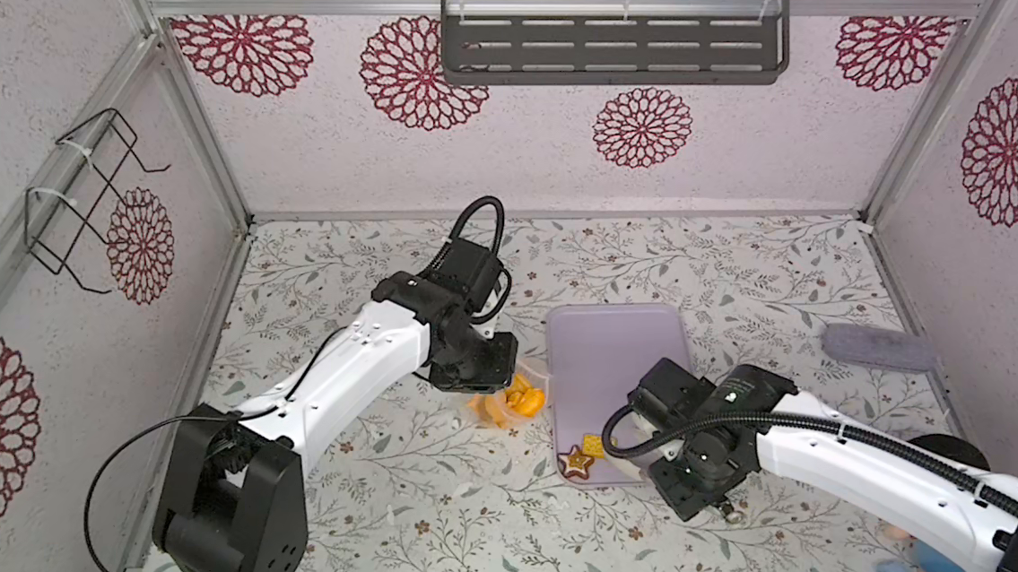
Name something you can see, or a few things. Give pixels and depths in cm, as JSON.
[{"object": "grey fabric glasses case", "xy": [868, 345], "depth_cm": 102.0}]
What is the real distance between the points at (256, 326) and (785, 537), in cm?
84.8
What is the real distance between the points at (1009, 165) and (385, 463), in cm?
97.8
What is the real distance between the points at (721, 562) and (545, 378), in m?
0.323
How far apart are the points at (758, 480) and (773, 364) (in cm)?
19.8
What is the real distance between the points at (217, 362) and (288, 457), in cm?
67.9
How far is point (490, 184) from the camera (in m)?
1.241
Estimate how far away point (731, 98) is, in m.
1.106
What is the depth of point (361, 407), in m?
0.557
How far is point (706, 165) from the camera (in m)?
1.212
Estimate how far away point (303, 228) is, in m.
1.229
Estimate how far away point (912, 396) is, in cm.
100.6
